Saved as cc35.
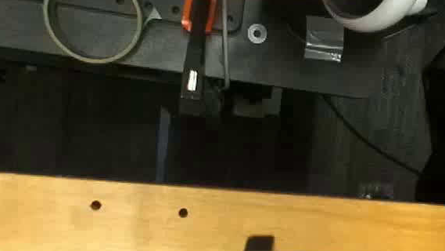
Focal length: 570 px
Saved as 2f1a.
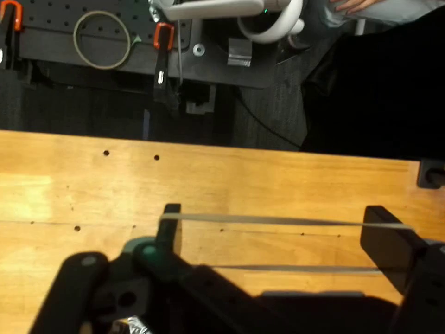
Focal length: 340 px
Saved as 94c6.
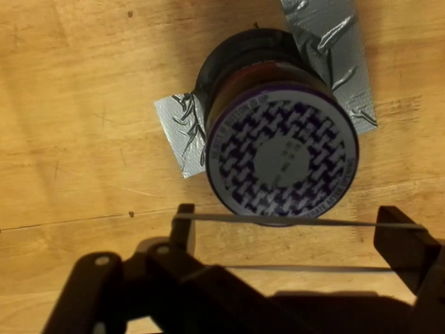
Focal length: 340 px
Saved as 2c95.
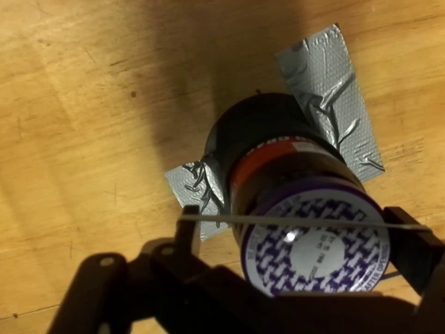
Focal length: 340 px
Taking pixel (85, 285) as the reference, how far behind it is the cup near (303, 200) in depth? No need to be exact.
52mm
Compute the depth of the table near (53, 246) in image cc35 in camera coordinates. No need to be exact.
561mm
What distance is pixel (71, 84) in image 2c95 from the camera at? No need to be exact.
251mm
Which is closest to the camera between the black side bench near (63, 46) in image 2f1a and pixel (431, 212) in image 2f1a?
the black side bench near (63, 46) in image 2f1a
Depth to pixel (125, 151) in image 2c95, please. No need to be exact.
270mm
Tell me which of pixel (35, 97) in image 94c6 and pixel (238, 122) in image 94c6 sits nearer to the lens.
pixel (238, 122) in image 94c6
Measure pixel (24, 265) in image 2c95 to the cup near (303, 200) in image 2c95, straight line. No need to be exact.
273mm
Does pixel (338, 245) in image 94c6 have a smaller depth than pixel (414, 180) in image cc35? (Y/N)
Y
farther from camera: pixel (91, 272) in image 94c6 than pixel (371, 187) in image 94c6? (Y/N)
N
